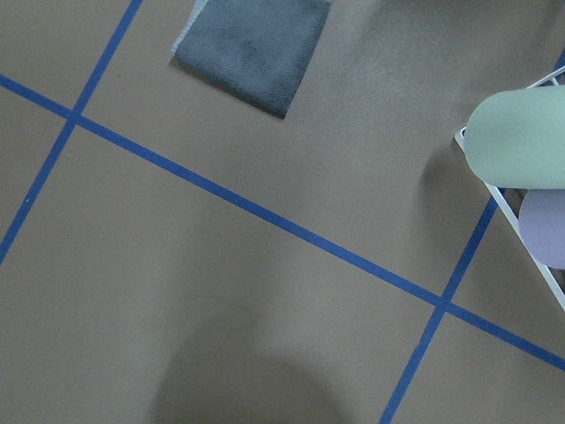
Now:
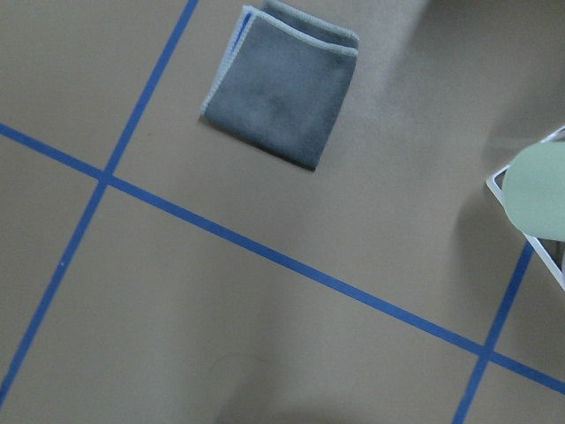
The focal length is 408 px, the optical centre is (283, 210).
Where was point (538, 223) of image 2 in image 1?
[495, 170]
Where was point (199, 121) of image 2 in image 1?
[171, 64]
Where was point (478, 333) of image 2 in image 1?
[436, 284]
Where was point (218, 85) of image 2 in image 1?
[190, 26]
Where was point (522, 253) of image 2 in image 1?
[485, 208]
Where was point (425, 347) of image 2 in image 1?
[385, 296]
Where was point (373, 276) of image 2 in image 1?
[338, 225]
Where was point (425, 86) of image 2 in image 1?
[399, 37]
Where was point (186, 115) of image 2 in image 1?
[157, 57]
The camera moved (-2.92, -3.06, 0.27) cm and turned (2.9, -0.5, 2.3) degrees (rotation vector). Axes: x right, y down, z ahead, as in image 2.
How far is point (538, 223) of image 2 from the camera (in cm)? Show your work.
Match in image 1: (495, 170)
Lens distortion: small
With the camera's turn undone = (495, 170) rotated by (-2.9, 0.5, -2.3) degrees = (497, 182)
Disparity in x = 497 - 538 = -41 px
Pixels from centre = 497 - 283 = 214 px
Depth = (focal length * move right - pixels from centre * move ahead) / disparity = (408 * (-2.92) - 214 * 0.27) / (-41) = (-1191.36 - 57.78) / (-41) = -1249.14 / (-41) = 30.5 cm
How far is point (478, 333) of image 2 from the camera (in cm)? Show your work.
Match in image 1: (436, 284)
Lens distortion: small
With the camera's turn undone = (436, 284) rotated by (-2.9, 0.5, -2.3) degrees = (445, 299)
Disparity in y = 299 - 333 = -34 px
Pixels from centre = 299 - 210 = 89 px
Depth = (focal length * move down - pixels from centre * move ahead) / disparity = (408 * (-3.06) - 89 * 0.27) / (-34) = (-1248.48 - 24.03) / (-34) = -1272.51 / (-34) = 37.4 cm
